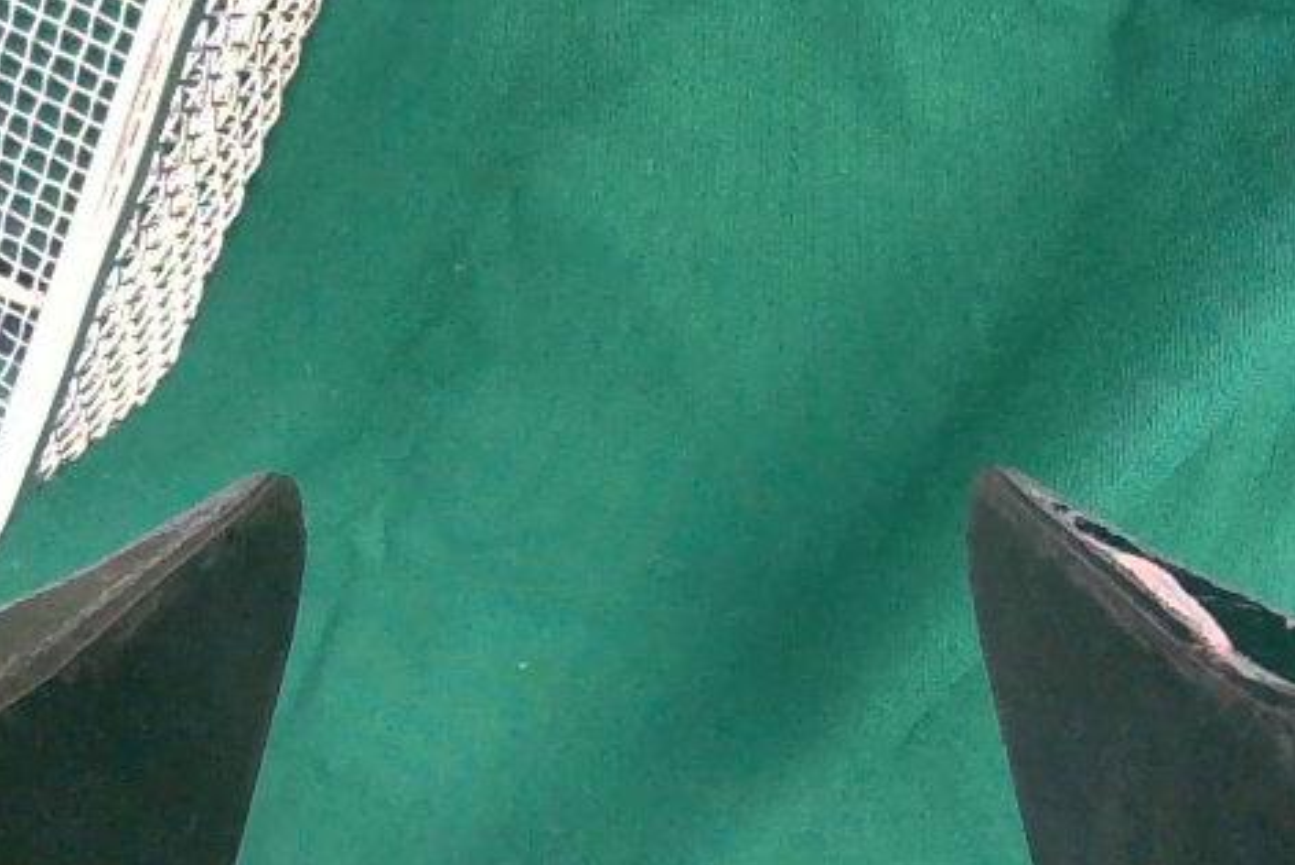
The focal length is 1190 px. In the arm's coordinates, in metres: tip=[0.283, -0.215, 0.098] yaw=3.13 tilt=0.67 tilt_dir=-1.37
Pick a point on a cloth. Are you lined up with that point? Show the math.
Cloth: at (1074, 83)
Going straight down, the gripper lands at: (703, 347)
Offset right in the image ≈ 0.066 m
Offset up in the image ≈ 0.050 m
Image right, in the arm's axes = (cos(yaw), sin(yaw)) = (cos(3.13), sin(3.13)) = (-1.000, 0.012)
Image up, in the arm's axes = (-sin(yaw), cos(yaw)) = (-0.012, -1.000)
Move = offset right × image right + offset up × image up = 0.066 × (-1.000, 0.012) + 0.050 × (-0.012, -1.000) = (-0.067, -0.049) m
Goal = tip + move = (0.283, -0.215) + (-0.067, -0.049) = (0.216, -0.264) m
Length of the move = √((-0.067)² + (-0.049)²) = 0.083 m
Lined up (within 0.02 m)? 0.083 ≥ 0.02, so no
